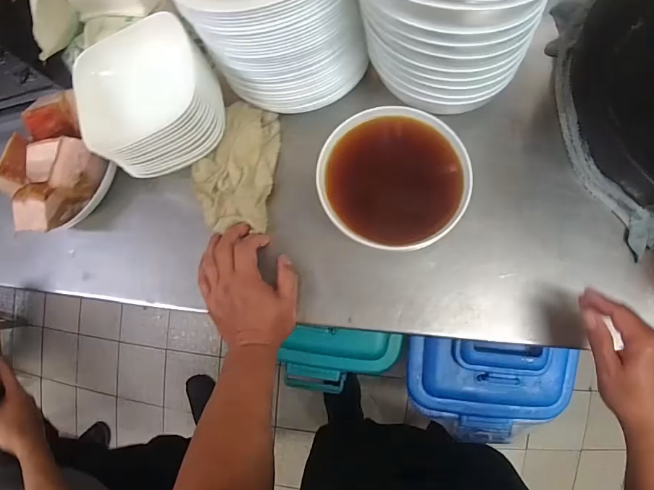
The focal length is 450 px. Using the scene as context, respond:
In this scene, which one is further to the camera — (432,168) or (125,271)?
(125,271)

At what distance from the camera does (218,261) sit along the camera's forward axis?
520 millimetres

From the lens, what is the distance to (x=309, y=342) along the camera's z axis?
0.795 m

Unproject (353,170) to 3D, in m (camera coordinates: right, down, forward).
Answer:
(0.028, -0.081, 0.480)

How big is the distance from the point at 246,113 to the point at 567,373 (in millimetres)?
677

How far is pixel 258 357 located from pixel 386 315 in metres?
0.157

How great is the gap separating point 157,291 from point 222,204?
0.156m

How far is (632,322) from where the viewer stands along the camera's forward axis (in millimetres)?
347

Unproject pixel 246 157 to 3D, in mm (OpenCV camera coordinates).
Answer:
(-102, -112, 552)

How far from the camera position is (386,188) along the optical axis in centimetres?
47.5

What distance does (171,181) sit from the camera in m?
0.595

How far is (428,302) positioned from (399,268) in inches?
2.11

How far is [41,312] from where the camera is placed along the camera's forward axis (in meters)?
1.500

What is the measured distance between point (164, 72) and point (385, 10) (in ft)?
0.777

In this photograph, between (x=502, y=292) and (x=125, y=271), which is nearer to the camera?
(x=502, y=292)

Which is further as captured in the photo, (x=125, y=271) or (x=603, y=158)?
(x=125, y=271)

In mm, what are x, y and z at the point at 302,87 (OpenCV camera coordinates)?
(-31, -188, 507)

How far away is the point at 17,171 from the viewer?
1.705 ft

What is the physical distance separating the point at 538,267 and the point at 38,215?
65.3cm

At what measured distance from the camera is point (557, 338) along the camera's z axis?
0.495 metres

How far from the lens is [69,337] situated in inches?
58.52
